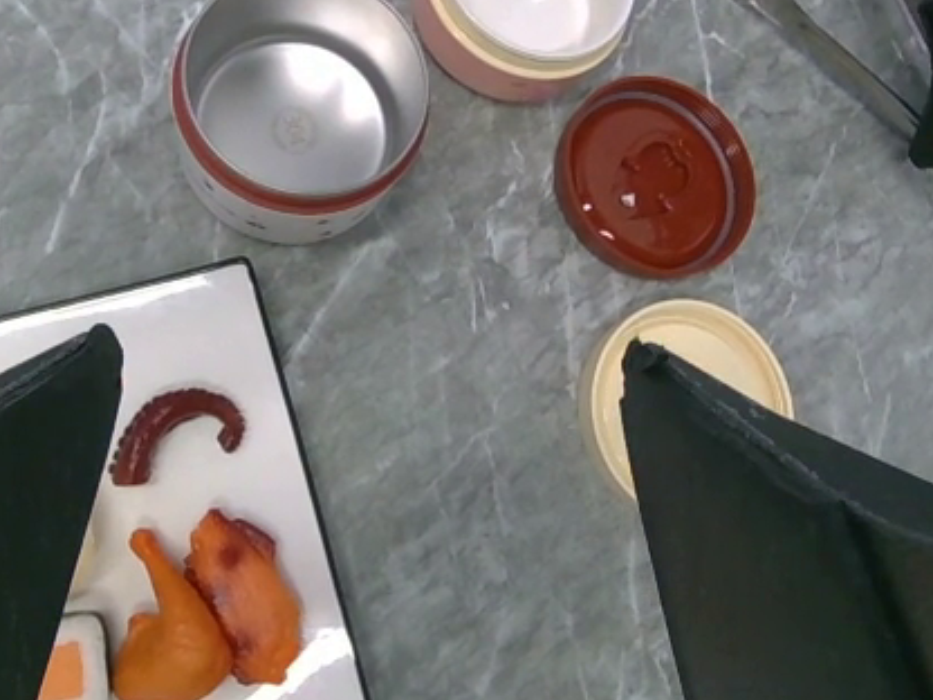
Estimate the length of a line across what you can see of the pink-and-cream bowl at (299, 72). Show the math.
Actual size ≈ 11.5 cm
Opposite edges: (173, 106), (427, 106)
Size in the image = 427 - 173 = 254 px
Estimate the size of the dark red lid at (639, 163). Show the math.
Actual size ≈ 11.7 cm
Opposite edges: (582, 106), (731, 255)
Size in the image = sqrt((731 - 582)^2 + (255 - 106)^2) = 211 px
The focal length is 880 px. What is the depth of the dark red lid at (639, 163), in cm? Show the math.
Distance from the camera = focal length * actual size / size in the image = 880 * 11.7 / 211 = 48.8 cm
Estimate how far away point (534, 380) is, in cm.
45.9
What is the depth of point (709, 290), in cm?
49.6
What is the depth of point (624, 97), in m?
0.504
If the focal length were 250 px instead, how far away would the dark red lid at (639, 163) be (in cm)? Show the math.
Distance from the camera = focal length * actual size / size in the image = 250 * 11.7 / 211 = 13.9 cm
